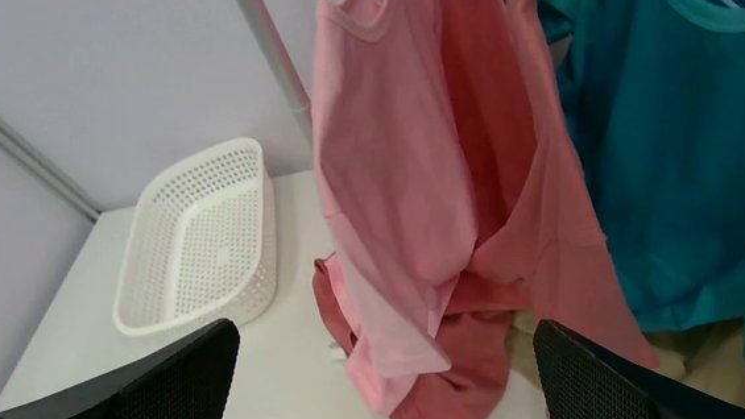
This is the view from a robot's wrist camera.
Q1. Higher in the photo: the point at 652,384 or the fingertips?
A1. The fingertips.

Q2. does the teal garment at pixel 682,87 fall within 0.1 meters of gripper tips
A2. No.

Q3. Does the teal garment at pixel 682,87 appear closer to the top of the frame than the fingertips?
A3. Yes.

